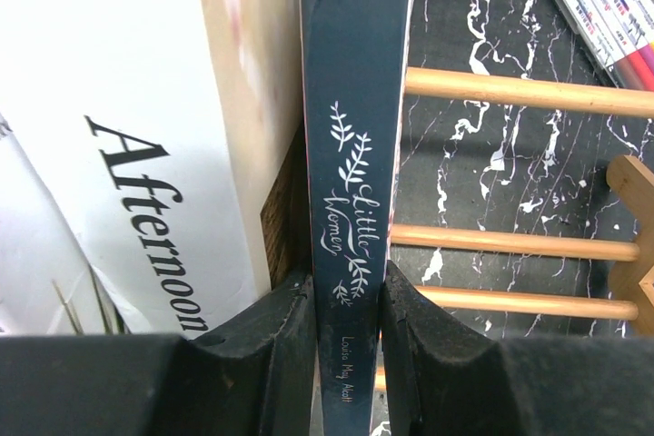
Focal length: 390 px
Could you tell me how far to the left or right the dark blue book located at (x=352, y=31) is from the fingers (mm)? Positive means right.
2

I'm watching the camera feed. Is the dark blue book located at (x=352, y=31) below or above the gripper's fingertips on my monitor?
above

